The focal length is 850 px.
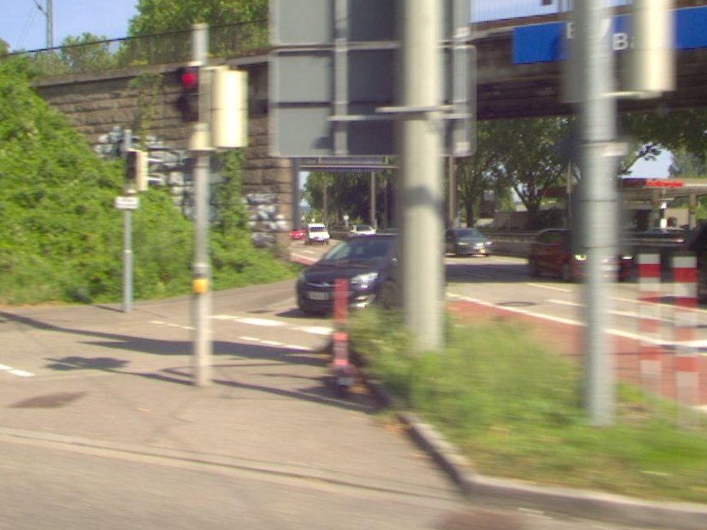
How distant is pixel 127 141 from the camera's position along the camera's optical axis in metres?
27.3

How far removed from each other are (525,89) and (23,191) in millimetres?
14145

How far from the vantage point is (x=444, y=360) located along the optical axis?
323 inches

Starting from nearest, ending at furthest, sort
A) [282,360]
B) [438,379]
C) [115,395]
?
[438,379]
[115,395]
[282,360]

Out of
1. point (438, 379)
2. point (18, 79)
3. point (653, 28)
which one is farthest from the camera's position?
point (18, 79)

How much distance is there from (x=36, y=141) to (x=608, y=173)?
22.0m

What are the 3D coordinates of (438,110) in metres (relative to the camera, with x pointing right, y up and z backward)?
(0.88, 1.54, -8.71)

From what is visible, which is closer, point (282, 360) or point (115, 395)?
point (115, 395)

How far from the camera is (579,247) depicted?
236 inches

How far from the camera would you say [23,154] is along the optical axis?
2414cm

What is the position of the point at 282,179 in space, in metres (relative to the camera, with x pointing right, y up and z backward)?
(-2.11, 2.49, -25.26)

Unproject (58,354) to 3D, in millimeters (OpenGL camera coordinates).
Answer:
(-3869, -1123, -11079)

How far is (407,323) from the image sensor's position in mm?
8750

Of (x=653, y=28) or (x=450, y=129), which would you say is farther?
(x=450, y=129)

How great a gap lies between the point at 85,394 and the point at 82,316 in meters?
8.37

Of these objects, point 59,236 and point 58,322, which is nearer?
point 58,322

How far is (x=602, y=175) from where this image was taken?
574 centimetres

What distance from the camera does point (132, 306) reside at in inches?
668

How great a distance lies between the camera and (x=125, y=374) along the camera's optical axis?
9205mm

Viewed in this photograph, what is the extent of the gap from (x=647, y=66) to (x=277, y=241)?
20.1m

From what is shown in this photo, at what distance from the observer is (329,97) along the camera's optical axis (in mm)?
9390

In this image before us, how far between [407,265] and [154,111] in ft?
63.5

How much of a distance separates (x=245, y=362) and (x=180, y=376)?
3.91 ft
